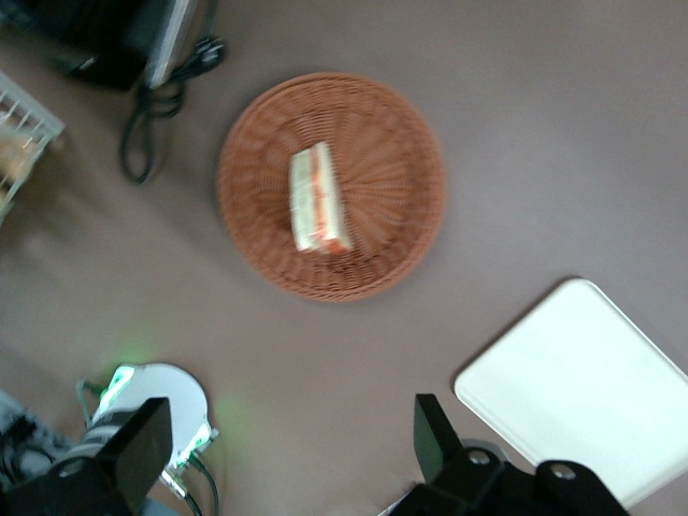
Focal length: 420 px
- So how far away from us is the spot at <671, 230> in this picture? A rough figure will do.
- About 58 cm.
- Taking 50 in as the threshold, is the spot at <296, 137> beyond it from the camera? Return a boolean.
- False
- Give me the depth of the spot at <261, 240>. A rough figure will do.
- About 59 cm.
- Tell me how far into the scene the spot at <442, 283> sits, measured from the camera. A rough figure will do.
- About 62 cm.
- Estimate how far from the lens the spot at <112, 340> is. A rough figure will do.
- About 68 cm.
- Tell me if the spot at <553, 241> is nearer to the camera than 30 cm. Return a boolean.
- False
